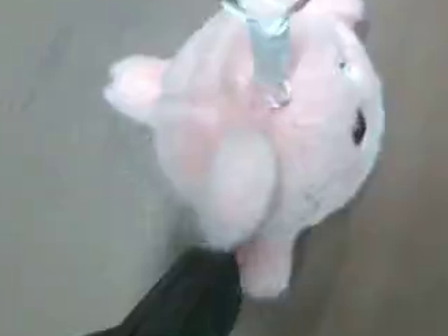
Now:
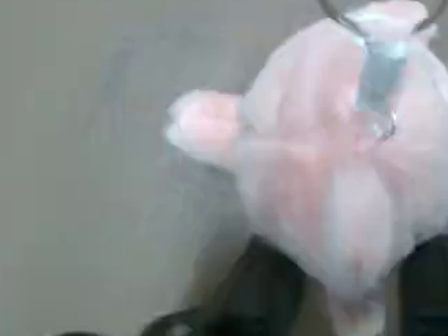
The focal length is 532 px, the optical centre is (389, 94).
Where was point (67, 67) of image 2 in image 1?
[7, 42]
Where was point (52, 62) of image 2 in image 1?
out of view
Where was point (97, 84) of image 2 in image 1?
[38, 57]
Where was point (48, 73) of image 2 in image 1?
out of view
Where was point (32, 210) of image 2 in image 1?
out of view
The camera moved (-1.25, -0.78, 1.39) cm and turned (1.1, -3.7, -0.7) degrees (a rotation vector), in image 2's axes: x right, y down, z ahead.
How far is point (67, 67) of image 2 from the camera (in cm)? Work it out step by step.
Same point in image 1: (7, 42)
Lens distortion: too large to triangulate
Estimated depth ~ 19.6 cm
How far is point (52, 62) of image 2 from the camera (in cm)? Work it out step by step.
Same point in image 1: out of view, so can't triangulate
Estimated depth ~ 19.6 cm
